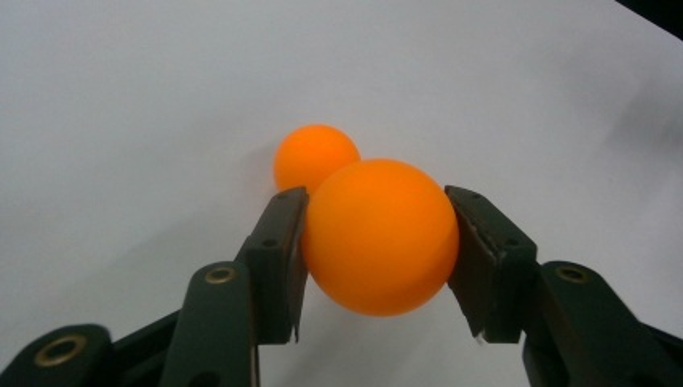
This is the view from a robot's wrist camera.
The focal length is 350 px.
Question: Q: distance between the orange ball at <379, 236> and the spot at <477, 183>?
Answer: 15.2 cm

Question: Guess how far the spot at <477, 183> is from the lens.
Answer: 20.6 cm

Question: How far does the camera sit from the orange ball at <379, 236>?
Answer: 7.3 cm

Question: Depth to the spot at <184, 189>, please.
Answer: 16.5 cm

